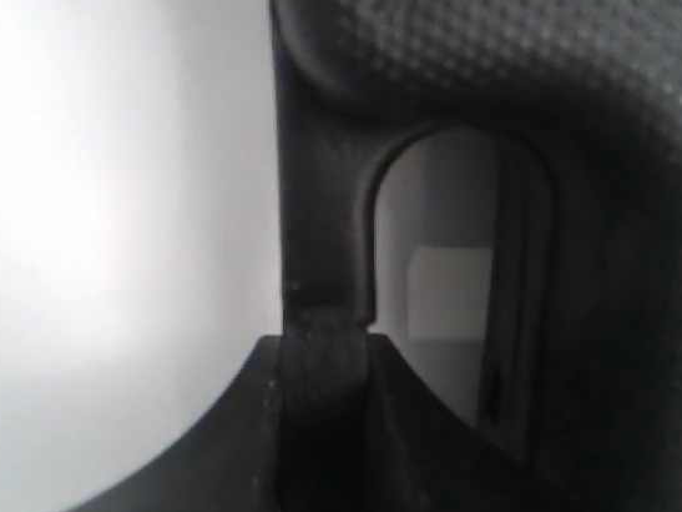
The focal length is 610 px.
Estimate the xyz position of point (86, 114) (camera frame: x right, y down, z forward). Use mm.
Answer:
(-51, -29, 122)

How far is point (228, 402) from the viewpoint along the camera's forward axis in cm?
8.9

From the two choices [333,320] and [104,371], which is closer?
[333,320]

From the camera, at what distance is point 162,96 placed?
122 mm

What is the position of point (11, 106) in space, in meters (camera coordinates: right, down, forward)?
(-0.066, -0.030, 0.121)

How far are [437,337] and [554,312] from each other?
0.142ft

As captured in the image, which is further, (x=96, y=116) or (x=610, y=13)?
(x=96, y=116)

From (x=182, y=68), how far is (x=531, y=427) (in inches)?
3.67

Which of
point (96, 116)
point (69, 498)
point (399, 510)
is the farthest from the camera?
point (69, 498)

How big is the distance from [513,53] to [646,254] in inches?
1.21

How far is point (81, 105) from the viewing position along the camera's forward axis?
122 millimetres

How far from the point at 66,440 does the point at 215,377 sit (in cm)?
3.9

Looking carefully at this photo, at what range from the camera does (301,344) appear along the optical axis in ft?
0.321

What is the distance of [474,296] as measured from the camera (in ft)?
0.444

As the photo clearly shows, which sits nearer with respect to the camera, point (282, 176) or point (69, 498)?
point (282, 176)

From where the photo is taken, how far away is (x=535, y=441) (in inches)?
4.21

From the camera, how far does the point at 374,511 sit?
3.66 inches

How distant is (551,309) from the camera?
0.098 metres

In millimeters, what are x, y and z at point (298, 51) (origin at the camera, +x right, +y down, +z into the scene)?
(-5, -26, 78)

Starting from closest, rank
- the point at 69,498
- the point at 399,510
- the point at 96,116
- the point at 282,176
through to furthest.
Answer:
1. the point at 399,510
2. the point at 282,176
3. the point at 96,116
4. the point at 69,498

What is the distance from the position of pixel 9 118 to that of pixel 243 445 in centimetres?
8.7

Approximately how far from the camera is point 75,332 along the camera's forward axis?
0.136 metres
